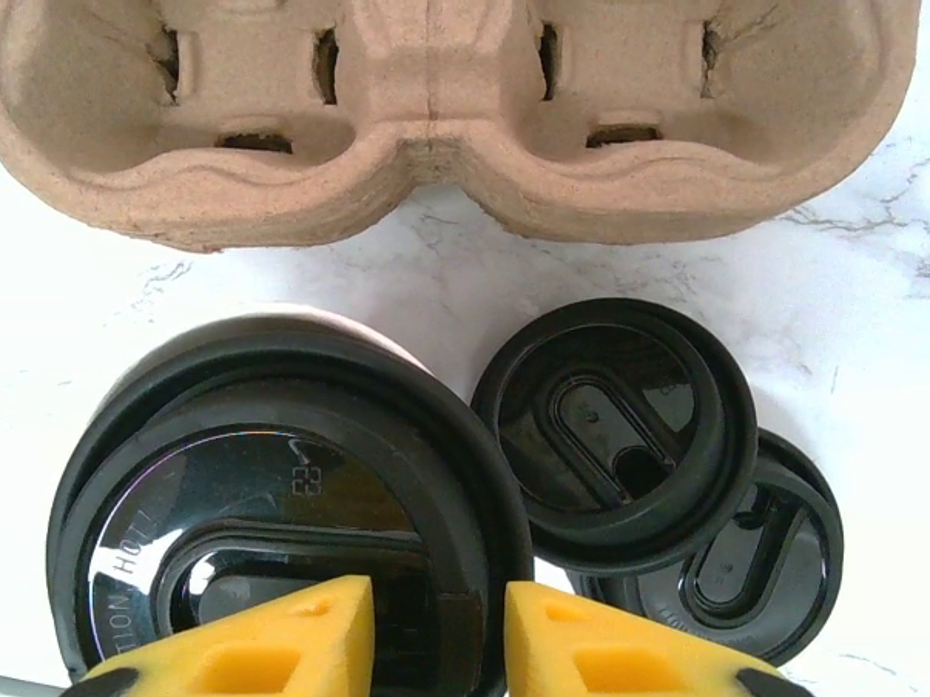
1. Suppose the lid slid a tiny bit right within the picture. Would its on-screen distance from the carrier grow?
no
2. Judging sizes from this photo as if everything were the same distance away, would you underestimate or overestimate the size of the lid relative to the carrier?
overestimate
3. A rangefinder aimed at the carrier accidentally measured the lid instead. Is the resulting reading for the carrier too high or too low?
too low
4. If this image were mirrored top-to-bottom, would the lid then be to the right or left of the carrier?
left
